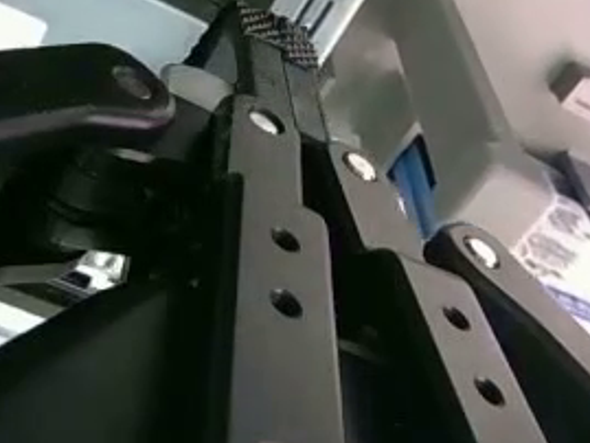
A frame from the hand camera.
Operator: Is the distance from the camera to the spot at pixel (174, 216) smaller than the distance from the camera to the spot at pixel (246, 336)? Answer yes or no.
Robot: No
Operator: Is the distance from the camera to the spot at pixel (474, 18) smaller than the distance from the camera to the spot at pixel (362, 191)? Answer yes or no.
Robot: No
Operator: Is the distance from the camera to the spot at pixel (586, 345) smaller than the distance from the camera to the spot at pixel (262, 345)? Answer yes or no.
Robot: No
Operator: what is distance between the spot at pixel (362, 191) and the spot at pixel (174, 216)
Robot: It comes to 2.7 cm.
Operator: Depth to the spot at pixel (12, 248), please.
Robot: Roughly 10.3 cm.
Operator: Could you tell me how far apart the spot at pixel (246, 336) and the spot at pixel (474, 18) really are?
Robot: Looks like 33.1 cm.
